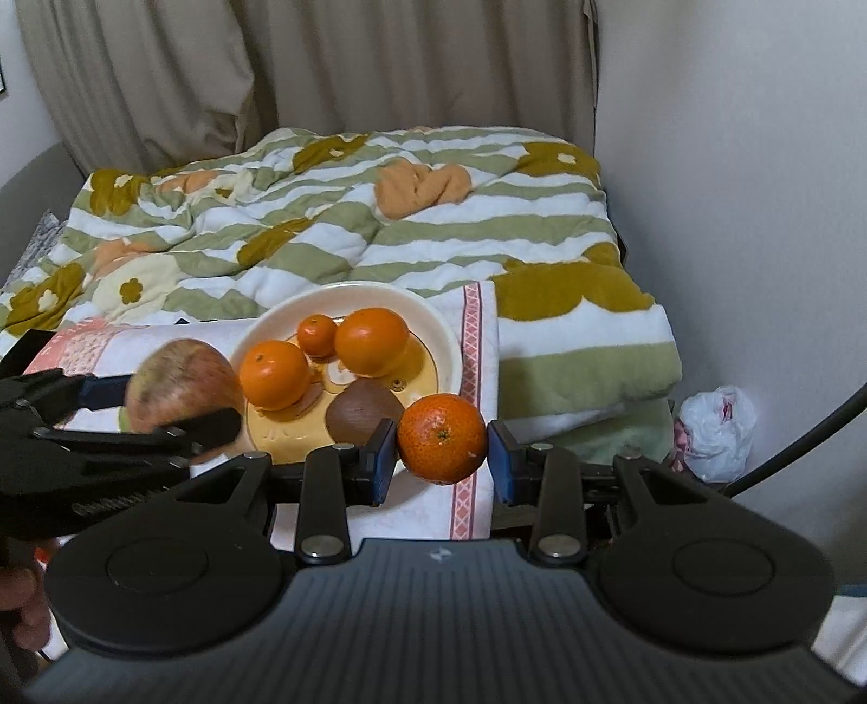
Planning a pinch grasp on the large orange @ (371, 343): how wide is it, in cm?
Just about 5.8 cm.

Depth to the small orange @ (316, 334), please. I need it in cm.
32.6 cm, roughly.

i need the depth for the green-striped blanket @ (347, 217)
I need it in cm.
Estimated at 76.7 cm.

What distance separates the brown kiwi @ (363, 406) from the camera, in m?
Somewhere near 0.262 m.

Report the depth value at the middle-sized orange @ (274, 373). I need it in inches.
Depth: 11.2 in.

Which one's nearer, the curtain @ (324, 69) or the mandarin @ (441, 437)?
The mandarin is closer.

